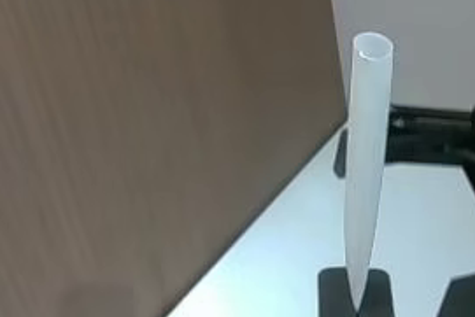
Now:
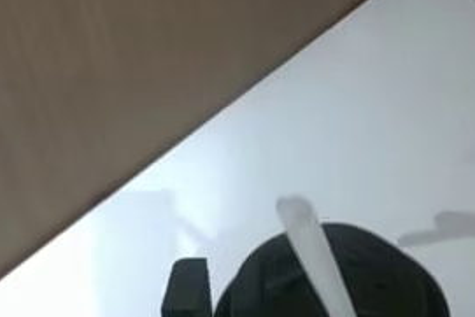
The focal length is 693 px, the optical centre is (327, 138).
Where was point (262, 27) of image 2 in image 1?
[227, 196]
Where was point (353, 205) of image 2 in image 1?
out of view
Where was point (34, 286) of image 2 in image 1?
out of view
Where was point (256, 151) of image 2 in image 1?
out of view
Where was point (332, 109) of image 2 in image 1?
[298, 270]
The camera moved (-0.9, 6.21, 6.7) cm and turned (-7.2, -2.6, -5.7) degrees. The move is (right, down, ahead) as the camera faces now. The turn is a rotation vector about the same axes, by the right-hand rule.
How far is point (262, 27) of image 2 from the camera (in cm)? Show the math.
Match in image 1: (227, 196)
Lens distortion: small
Without the rotation = (227, 196) rotated by (7.2, 2.6, 5.7) degrees = (258, 100)
Parallax in y = 100 − 27 = 73 px
Pixels from centre = 100 − 138 = -38 px
Depth = (focal length × move down − pixels from centre × move ahead) ÷ parallax = (693 × 6.21 − (-38) × 6.7) ÷ 73 = (4303.53 − (-254.6)) ÷ 73 = 4558.13 ÷ 73 = 62.4 cm
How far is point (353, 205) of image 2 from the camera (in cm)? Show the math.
Match in image 1: out of view, so can't triangulate
Estimated depth ≈ 46.1 cm
